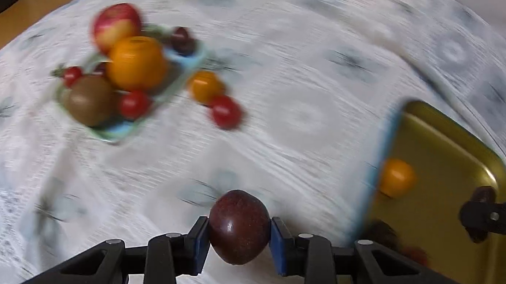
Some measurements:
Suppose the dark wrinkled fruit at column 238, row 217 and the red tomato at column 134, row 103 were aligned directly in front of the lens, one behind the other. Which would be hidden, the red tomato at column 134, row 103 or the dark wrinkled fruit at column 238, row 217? The red tomato
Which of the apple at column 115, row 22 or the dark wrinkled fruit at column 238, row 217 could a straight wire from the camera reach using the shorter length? The dark wrinkled fruit
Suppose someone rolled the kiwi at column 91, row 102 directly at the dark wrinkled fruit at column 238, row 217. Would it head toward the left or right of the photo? Right
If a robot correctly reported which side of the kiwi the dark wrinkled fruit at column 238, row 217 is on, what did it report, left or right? Right
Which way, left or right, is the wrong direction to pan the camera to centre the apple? Right
